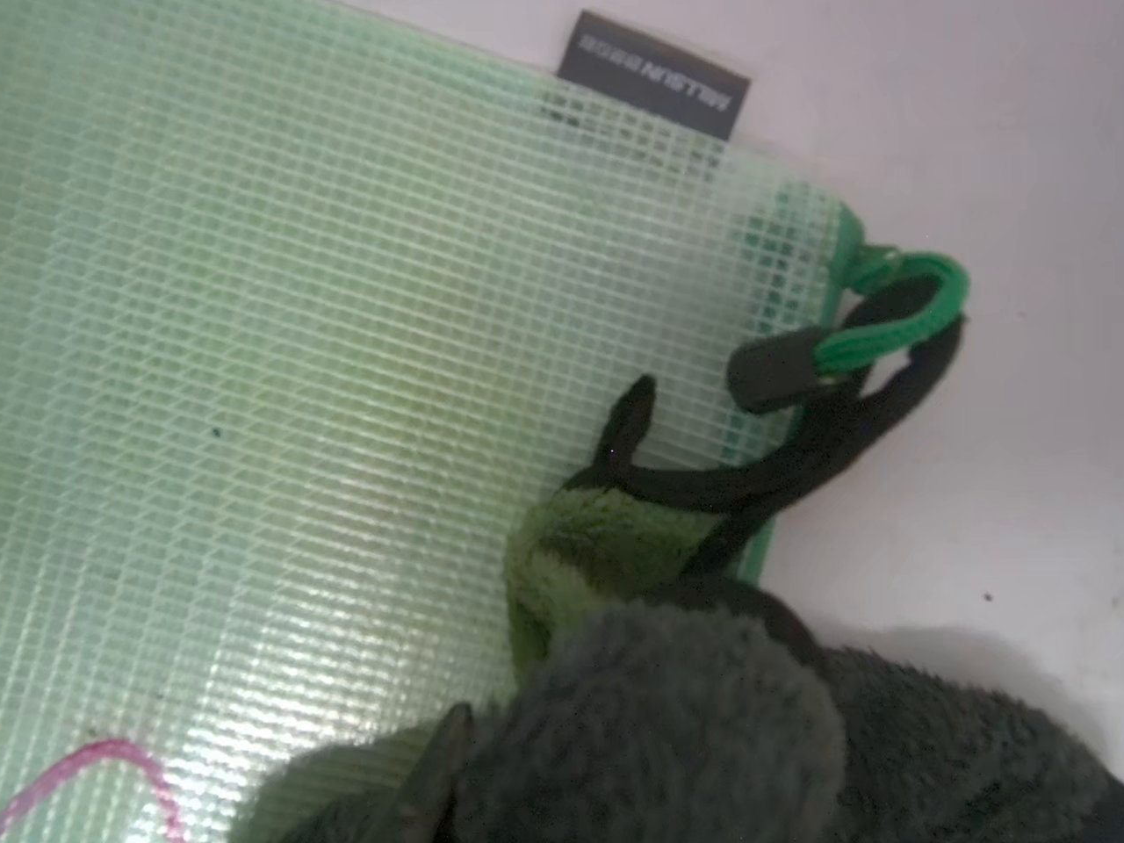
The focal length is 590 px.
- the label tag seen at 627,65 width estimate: 0.013 m
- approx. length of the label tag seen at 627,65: 0.036 m
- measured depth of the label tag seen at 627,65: 0.116 m
